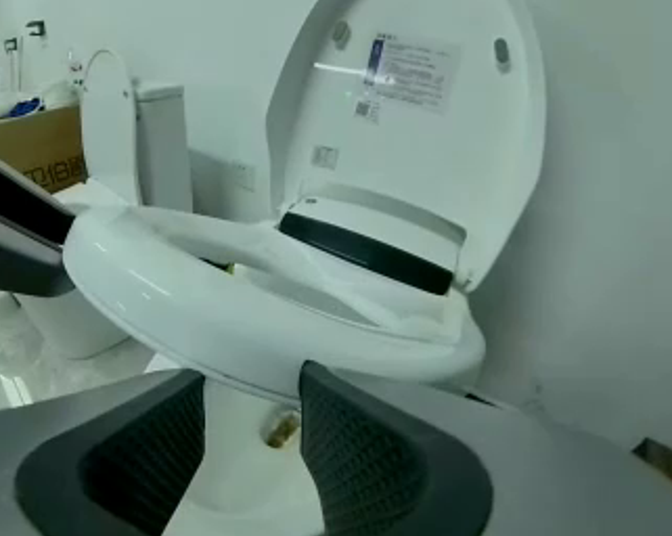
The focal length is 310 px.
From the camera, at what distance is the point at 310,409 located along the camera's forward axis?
0.11 meters

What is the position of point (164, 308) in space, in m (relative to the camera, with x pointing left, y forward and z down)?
(0.062, 0.105, 0.017)

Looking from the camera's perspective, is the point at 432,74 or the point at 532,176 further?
the point at 432,74

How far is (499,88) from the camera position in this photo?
0.42 meters

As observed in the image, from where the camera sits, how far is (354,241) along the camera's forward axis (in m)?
0.52

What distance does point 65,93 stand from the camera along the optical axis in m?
0.72

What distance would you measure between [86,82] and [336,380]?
99.9 cm

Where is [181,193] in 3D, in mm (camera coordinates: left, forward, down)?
(409, 755, -194)

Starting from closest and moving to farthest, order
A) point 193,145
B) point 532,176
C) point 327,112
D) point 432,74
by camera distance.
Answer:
point 532,176, point 432,74, point 327,112, point 193,145

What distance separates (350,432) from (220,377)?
51 millimetres

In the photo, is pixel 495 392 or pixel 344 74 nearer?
pixel 344 74

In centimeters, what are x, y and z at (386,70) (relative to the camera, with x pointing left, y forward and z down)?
(-9.8, 47.1, -32.0)

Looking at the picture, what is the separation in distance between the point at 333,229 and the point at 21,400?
3.108ft

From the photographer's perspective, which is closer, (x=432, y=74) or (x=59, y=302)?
(x=432, y=74)

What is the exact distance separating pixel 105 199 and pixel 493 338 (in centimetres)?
103.6

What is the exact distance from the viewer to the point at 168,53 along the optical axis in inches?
30.45

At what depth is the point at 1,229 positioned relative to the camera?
0.318ft

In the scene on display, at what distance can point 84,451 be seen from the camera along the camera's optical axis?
49mm

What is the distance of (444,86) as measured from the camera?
17.77 inches

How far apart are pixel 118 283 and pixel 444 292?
1.510 feet

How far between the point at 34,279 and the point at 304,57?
21.00 inches

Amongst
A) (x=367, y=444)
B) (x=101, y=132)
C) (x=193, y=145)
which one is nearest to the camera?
(x=367, y=444)

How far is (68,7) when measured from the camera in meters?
0.90
